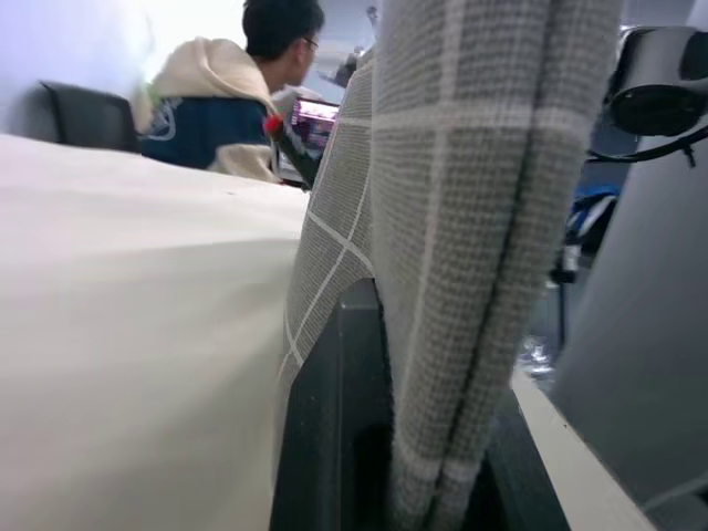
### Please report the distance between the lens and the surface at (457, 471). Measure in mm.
Approximately 56 mm.

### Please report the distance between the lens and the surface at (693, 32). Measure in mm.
Approximately 299 mm.

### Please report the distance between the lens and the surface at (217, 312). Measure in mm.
Approximately 253 mm.

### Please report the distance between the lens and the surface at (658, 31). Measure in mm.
Approximately 309 mm.

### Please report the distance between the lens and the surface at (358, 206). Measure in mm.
Approximately 110 mm.

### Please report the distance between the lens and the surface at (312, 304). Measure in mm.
Approximately 121 mm.

